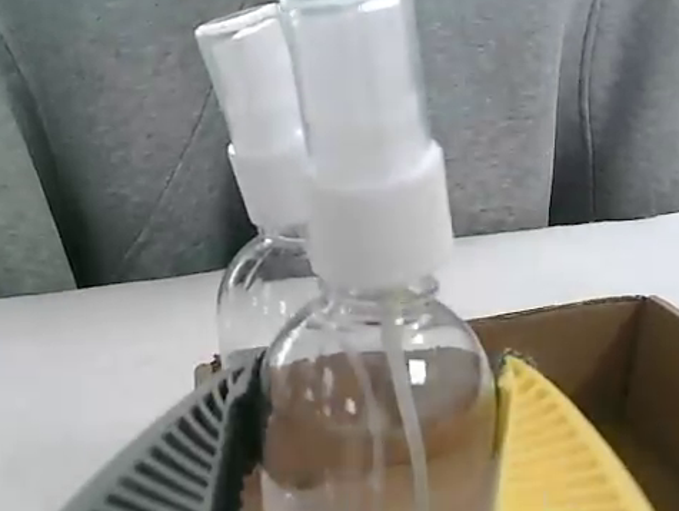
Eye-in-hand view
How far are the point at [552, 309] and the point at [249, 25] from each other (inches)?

5.4 inches

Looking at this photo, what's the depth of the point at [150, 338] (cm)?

30.3 centimeters

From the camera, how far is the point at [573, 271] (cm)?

35.0 centimeters

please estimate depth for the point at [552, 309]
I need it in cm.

21.3 centimeters

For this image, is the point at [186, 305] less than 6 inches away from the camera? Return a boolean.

False

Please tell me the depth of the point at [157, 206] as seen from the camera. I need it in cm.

38.4 centimeters

